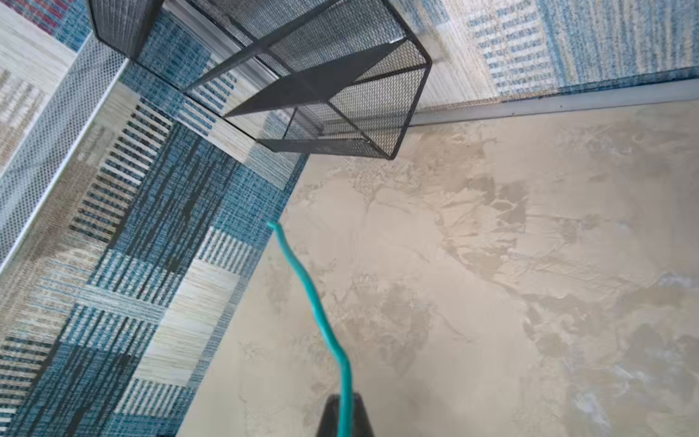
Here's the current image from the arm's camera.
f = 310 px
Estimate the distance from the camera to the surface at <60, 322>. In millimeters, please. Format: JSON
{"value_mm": 527}
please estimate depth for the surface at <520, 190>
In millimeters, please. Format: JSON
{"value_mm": 326}
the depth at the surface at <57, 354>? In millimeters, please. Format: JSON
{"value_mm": 530}
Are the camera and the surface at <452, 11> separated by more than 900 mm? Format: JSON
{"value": false}
